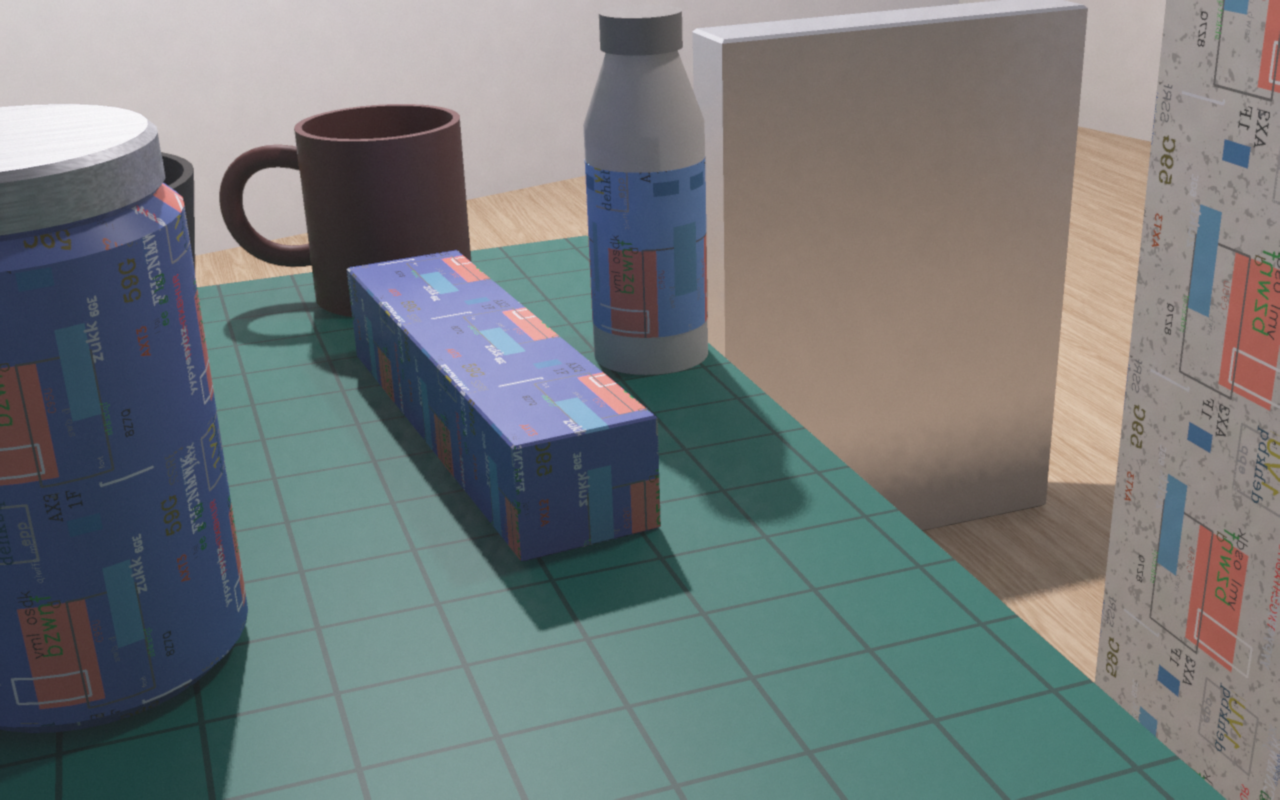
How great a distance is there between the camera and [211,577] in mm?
373

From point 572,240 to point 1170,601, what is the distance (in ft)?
1.433

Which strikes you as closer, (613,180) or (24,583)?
(24,583)

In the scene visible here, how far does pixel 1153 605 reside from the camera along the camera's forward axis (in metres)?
0.909

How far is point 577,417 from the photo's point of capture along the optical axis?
43.6 cm

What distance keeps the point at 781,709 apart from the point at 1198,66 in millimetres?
565

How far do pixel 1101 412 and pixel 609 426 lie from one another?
205.2cm

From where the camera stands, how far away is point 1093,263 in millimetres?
3019

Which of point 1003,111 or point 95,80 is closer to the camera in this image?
point 1003,111

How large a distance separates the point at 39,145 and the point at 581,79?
344.4cm

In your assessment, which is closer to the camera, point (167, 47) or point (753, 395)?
point (753, 395)

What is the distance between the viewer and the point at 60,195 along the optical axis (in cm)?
31.9

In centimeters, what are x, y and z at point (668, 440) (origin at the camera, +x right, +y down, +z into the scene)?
(1.0, 1.4, 50.9)

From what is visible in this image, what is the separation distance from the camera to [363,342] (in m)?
0.573

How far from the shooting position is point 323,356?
1.943 ft

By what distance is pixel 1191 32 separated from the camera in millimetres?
794

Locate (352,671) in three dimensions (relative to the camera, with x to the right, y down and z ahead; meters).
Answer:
(-0.074, 0.070, 0.385)

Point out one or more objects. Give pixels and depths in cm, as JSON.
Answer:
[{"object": "mug", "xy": [361, 192], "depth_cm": 61.0}, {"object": "bottle", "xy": [646, 197], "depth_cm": 53.6}]
